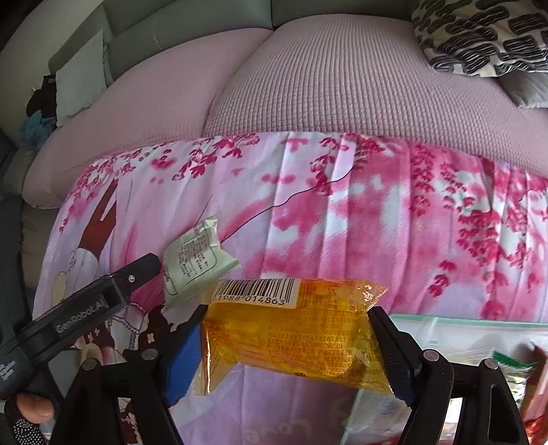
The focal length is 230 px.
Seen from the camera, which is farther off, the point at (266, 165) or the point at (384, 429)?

That's the point at (266, 165).

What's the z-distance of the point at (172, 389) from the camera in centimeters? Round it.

Looks like 6 centimetres.

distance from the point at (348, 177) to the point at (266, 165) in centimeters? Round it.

About 8 centimetres apart.

